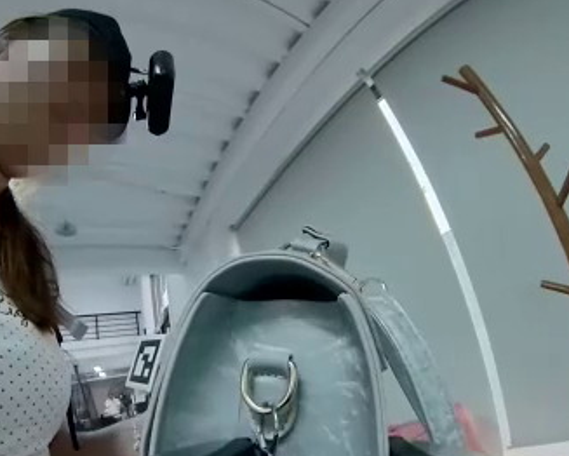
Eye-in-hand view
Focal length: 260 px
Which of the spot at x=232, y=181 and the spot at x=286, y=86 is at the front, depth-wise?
spot at x=286, y=86
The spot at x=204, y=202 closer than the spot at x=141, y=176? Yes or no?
no
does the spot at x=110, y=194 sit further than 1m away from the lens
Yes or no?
yes
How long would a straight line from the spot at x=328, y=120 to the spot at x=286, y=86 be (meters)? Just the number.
0.33
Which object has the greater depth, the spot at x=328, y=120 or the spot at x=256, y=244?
spot at x=256, y=244
